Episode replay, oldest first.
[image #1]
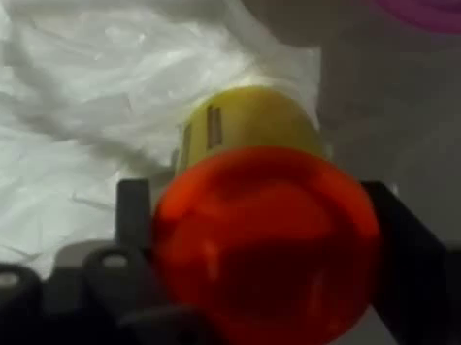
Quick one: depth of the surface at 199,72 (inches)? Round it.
7 inches
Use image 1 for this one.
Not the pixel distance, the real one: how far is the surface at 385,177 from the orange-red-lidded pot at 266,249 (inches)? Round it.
3 inches
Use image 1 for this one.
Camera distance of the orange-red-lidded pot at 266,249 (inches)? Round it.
6 inches
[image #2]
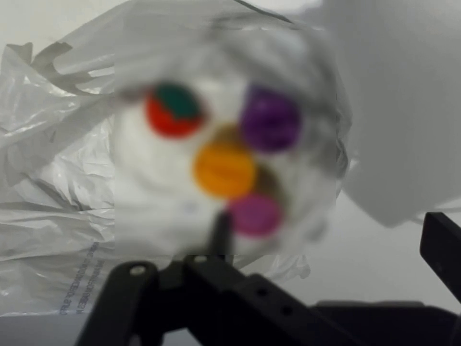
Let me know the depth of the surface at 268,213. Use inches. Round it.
12 inches
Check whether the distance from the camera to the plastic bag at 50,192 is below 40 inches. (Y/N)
Y
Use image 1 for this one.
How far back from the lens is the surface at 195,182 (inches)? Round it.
6 inches
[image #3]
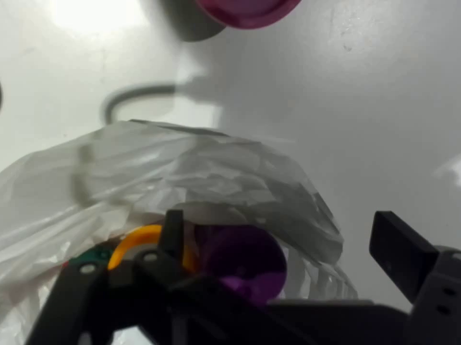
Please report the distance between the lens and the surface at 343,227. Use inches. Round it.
9 inches
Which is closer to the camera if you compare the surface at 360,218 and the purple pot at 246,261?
The purple pot at 246,261
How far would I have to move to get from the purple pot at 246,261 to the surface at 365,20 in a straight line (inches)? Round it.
6 inches
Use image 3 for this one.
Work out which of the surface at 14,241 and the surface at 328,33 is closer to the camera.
The surface at 14,241
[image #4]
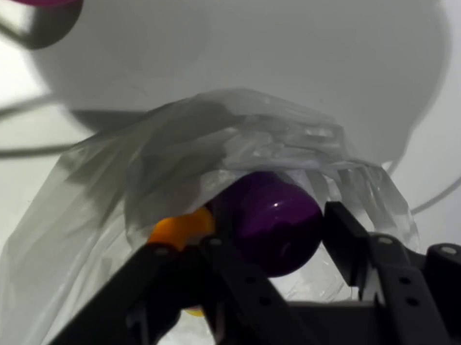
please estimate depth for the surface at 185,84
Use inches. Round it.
7 inches
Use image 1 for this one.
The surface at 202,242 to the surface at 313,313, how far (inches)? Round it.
1 inch
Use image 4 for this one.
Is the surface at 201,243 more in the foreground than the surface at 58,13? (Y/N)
Y
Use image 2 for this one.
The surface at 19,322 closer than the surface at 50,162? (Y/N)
N
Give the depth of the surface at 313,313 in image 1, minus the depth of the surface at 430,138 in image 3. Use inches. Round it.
-3 inches
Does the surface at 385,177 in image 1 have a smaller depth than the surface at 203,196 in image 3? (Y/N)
N
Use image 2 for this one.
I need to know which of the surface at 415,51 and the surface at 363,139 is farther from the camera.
The surface at 363,139
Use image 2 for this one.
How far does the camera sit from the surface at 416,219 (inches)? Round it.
14 inches
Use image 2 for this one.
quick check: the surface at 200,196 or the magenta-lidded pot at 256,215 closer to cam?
The magenta-lidded pot at 256,215
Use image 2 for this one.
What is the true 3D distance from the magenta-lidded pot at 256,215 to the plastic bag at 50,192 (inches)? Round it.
9 inches
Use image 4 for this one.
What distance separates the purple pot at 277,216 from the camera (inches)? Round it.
6 inches
